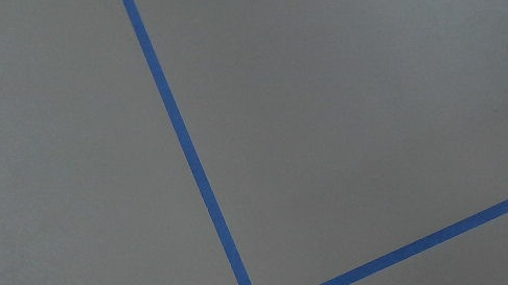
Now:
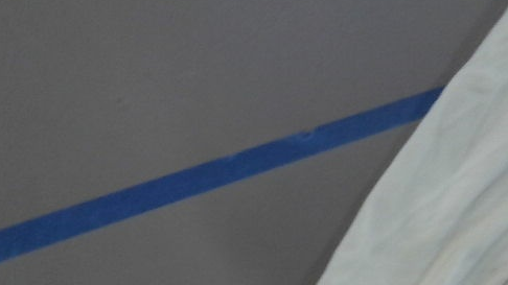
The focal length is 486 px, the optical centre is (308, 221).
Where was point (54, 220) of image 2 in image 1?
[451, 232]
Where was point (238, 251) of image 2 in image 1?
out of view
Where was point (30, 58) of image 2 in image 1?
[433, 172]
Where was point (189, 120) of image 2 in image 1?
[497, 185]
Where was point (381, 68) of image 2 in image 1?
out of view
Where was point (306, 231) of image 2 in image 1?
out of view
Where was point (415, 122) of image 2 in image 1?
out of view
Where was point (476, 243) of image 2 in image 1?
out of view
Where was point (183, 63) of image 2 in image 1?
[490, 162]
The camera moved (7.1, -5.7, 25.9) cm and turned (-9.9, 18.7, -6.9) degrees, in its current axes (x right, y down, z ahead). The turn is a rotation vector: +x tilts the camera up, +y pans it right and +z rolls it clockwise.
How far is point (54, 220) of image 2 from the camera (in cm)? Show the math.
Same point in image 1: (451, 232)
Lens distortion: small
With the camera's turn undone = (451, 232) rotated by (9.9, -18.7, 6.9) degrees = (292, 155)
Parallax in x = 292 - 54 = 238 px
Pixels from centre = 292 - 308 = -16 px
Depth = (focal length * move right - pixels from centre * move ahead) / parallax = (486 * 7.1 - (-16) * 25.9) / 238 = (3450.6 - (-414.4)) / 238 = 3865 / 238 = 16.2 cm
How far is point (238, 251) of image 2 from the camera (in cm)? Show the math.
Same point in image 1: out of view, so can't triangulate
Estimated depth: about 18.1 cm
